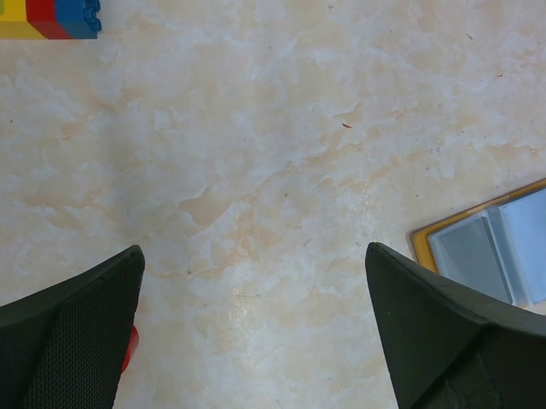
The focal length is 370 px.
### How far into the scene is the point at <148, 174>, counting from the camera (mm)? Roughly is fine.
About 298 mm

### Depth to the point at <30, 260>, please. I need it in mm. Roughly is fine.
About 287 mm

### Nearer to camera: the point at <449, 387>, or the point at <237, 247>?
The point at <449, 387>

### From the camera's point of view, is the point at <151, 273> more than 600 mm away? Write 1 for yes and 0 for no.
0

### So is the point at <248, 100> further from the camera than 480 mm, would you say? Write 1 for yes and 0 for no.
0

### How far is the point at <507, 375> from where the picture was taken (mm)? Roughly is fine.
About 67 mm

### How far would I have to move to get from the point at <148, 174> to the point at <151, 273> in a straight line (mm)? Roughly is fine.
About 82 mm

